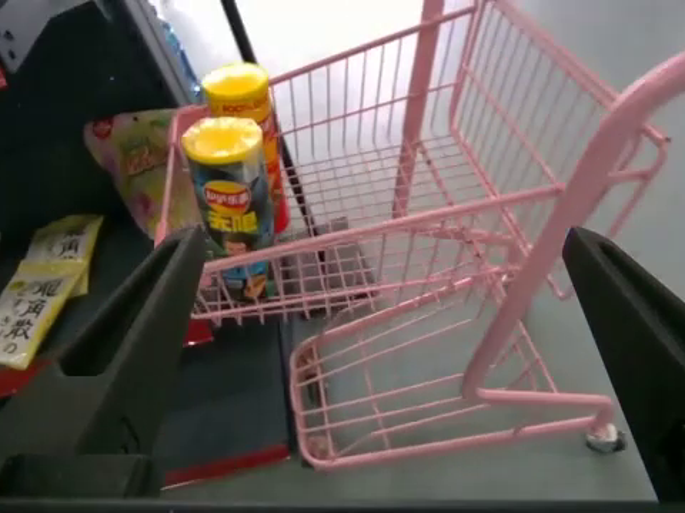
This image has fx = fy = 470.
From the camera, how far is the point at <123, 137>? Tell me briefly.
Roughly 712 millimeters from the viewpoint.
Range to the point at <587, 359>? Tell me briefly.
1085 millimeters from the camera.
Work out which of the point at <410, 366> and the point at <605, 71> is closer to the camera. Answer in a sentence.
I'd say the point at <410, 366>.
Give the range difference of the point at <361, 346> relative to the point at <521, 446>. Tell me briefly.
By about 161 millimeters.
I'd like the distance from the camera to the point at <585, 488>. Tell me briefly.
916 millimeters from the camera.
